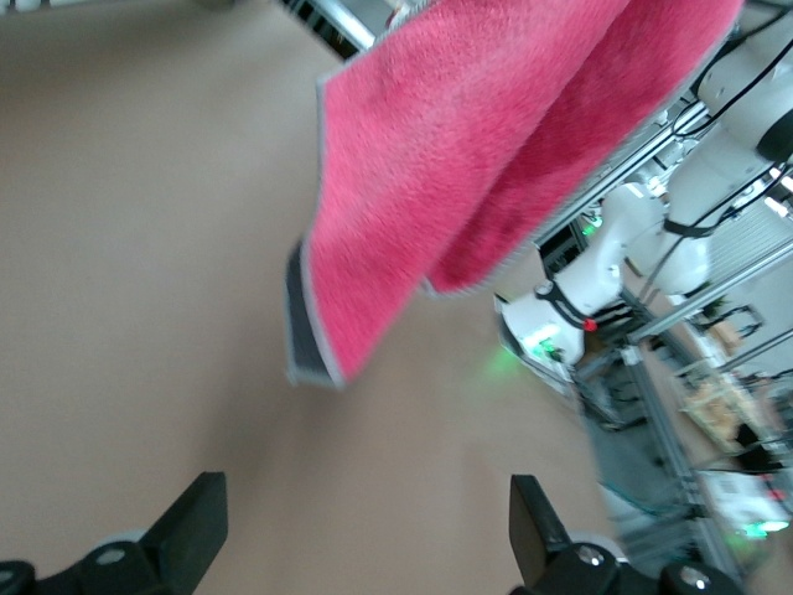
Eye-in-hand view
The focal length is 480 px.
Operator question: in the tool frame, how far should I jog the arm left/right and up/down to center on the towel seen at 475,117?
4.9 centimetres to the right; 15.1 centimetres up.

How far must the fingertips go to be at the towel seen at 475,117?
Around 18.8 centimetres.

